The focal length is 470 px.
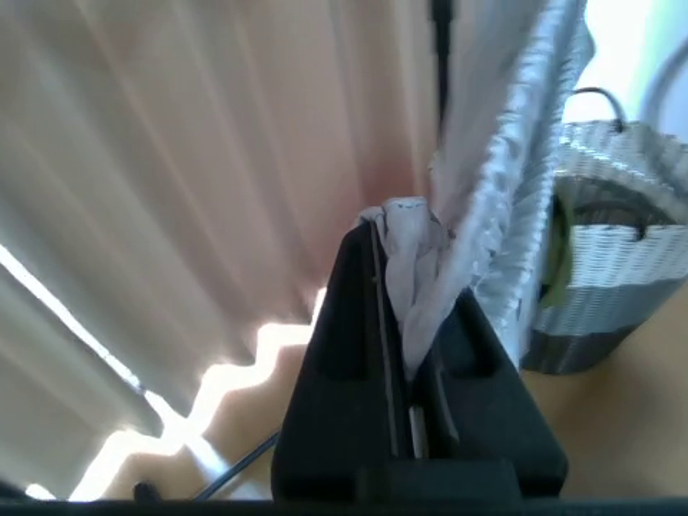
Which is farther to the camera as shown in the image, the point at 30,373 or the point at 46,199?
the point at 30,373

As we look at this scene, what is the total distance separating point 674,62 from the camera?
1.09 metres

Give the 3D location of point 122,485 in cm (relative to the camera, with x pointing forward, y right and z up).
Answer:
(106.1, -49.3, -50.7)

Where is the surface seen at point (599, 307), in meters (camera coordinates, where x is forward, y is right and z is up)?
(0.866, 0.478, -0.091)

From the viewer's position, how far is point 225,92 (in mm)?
765

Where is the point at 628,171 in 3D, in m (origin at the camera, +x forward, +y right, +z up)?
(0.956, 0.589, 0.180)

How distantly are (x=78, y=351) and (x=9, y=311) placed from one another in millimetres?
148

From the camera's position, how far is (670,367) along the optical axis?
1.00m

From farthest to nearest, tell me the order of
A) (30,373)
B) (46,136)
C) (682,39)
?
(682,39) → (30,373) → (46,136)

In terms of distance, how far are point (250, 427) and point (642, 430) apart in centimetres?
83.8

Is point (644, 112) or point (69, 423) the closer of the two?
point (69, 423)

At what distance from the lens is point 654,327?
3.490ft

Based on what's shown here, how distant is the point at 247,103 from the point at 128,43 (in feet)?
0.68

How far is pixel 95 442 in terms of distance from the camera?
106.7cm

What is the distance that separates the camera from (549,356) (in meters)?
0.98

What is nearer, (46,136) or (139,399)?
(46,136)

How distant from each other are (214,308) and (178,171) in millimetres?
326

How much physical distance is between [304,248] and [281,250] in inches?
3.53

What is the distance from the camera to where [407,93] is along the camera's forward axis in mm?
1021

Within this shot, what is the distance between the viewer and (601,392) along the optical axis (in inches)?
39.06

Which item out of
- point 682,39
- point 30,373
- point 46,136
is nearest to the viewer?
point 46,136

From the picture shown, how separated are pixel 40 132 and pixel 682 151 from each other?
1071 millimetres

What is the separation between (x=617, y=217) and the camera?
31.31 inches
